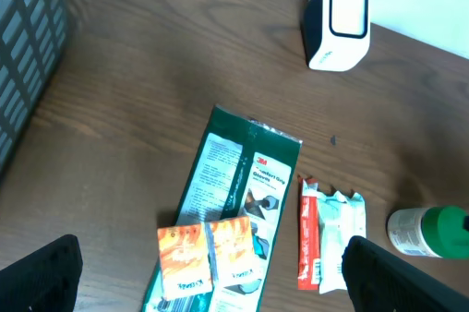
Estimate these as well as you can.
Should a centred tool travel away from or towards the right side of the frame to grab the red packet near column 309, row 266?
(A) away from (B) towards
B
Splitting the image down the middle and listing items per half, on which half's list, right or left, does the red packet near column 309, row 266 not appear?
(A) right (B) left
B
